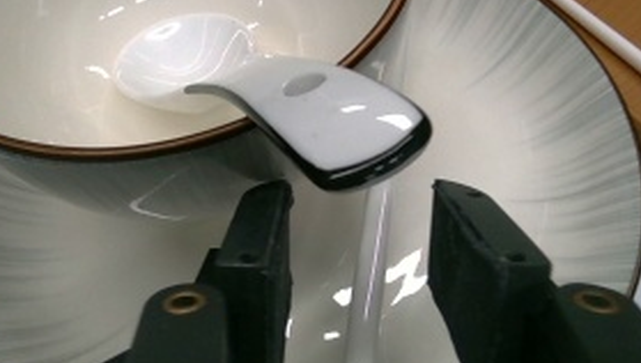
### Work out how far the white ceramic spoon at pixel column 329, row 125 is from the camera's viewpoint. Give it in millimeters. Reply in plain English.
It's about 64mm away.

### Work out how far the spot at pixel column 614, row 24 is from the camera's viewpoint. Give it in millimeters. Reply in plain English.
It's about 186mm away.

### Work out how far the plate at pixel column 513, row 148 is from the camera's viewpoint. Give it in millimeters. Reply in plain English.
It's about 153mm away.

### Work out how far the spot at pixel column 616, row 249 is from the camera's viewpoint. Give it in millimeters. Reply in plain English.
It's about 116mm away.

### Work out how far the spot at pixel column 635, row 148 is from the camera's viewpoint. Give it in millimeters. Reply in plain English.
It's about 126mm away.

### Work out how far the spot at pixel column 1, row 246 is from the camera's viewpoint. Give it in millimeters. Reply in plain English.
It's about 130mm away.

